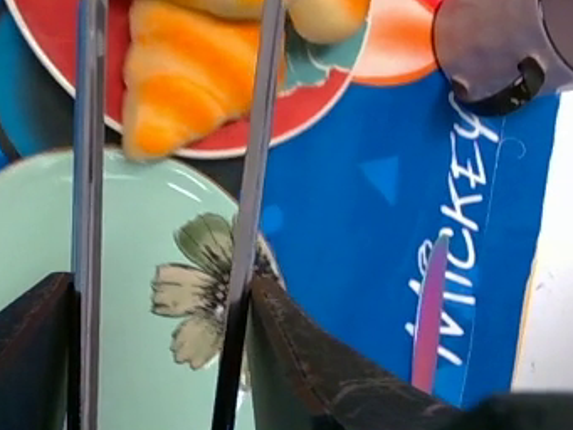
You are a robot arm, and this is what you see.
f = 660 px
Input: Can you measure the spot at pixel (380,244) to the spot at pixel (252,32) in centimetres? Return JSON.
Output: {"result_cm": 17.0}
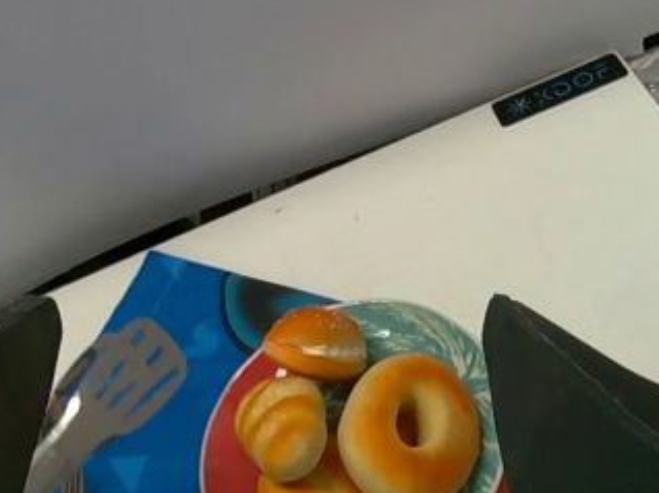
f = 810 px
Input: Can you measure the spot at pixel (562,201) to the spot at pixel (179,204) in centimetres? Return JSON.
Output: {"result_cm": 35.6}
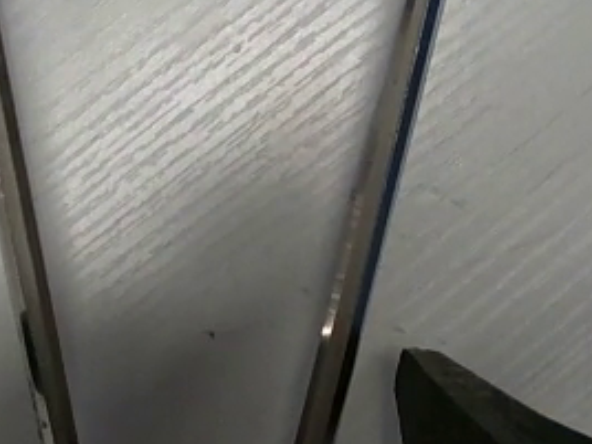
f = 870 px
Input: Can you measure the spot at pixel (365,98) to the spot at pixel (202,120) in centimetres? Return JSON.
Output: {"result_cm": 3.0}
